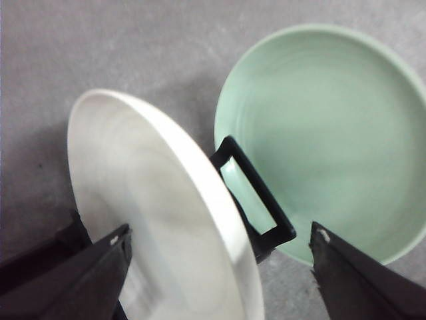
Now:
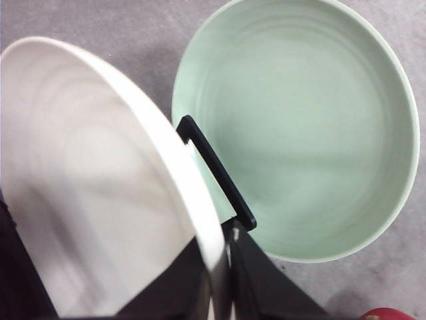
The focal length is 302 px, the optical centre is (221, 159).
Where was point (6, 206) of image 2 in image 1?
[80, 217]
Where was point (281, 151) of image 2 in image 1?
[315, 165]
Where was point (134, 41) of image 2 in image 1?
[180, 71]
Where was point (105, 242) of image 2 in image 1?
[164, 245]
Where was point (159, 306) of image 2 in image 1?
on the gripper
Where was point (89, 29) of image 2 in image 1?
[141, 64]
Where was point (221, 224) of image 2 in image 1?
[262, 234]
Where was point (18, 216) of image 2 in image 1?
[90, 225]
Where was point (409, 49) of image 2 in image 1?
out of view
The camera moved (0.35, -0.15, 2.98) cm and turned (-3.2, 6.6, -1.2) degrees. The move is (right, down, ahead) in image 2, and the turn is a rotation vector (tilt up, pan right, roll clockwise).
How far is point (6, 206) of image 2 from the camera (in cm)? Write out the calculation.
Same point in image 1: (80, 217)
Lens distortion: small
Without the rotation = (80, 217) rotated by (3.2, -6.6, 1.2) degrees = (35, 199)
Parallax in x = 35 - 6 = 29 px
Pixels from centre = 35 - 221 = -186 px
Depth = (focal length * move right - pixels from centre * move ahead) / parallax = (302 * 0.35 - (-186) * 2.98) / 29 = (105.7 - (-554.28)) / 29 = 659.98 / 29 = 22.8 cm
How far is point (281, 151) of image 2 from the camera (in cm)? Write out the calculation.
Same point in image 1: (315, 165)
Lens distortion: small
Without the rotation = (315, 165) rotated by (3.2, -6.6, 1.2) degrees = (278, 150)
Parallax in x = 278 - 281 = -3 px, too small to triangulate
Depth ~ 25.1 cm
